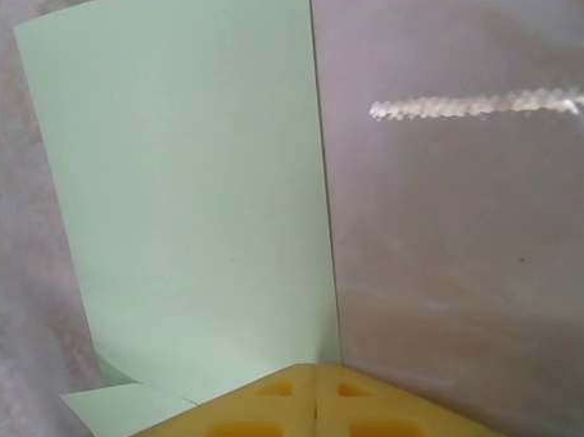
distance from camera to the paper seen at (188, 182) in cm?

Roughly 11.2 cm.

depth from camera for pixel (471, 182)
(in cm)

It's roughly 6.7 cm from the lens.

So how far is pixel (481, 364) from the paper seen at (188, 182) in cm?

Close to 7.0 cm.

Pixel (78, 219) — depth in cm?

I'd estimate 15.6 cm.

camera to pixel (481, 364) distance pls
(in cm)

Close to 7.3 cm.

